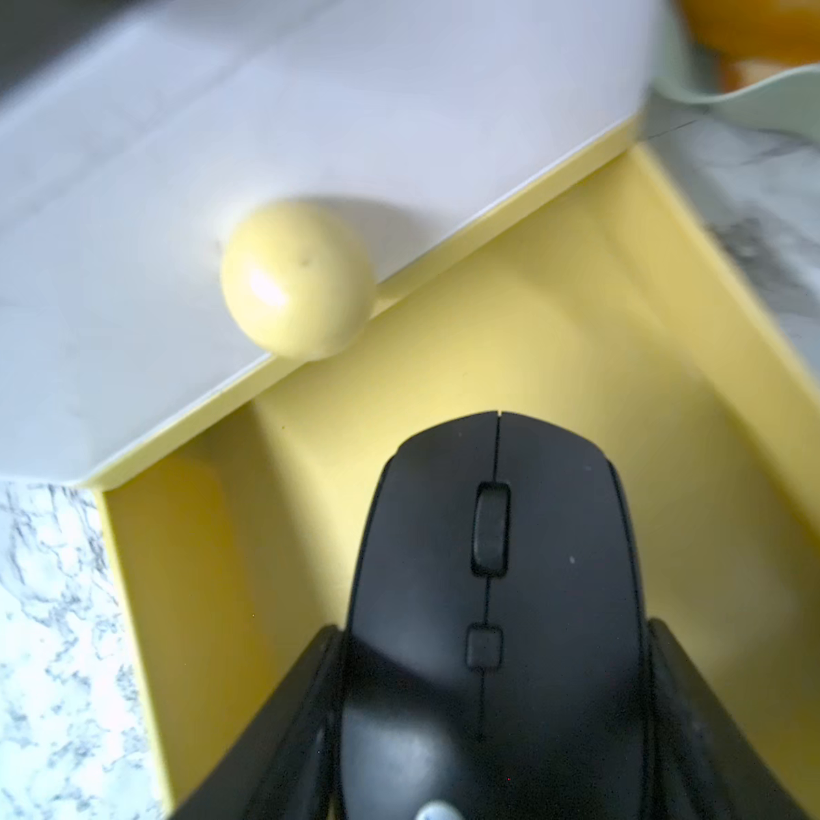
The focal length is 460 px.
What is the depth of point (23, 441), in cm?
10.5
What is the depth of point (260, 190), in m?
0.08
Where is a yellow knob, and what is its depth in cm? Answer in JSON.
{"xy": [297, 266], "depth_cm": 7.5}
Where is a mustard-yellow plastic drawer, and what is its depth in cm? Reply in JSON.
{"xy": [598, 326], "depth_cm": 18.3}
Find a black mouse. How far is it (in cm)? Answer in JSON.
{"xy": [497, 673], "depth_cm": 7.6}
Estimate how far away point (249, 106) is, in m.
0.07
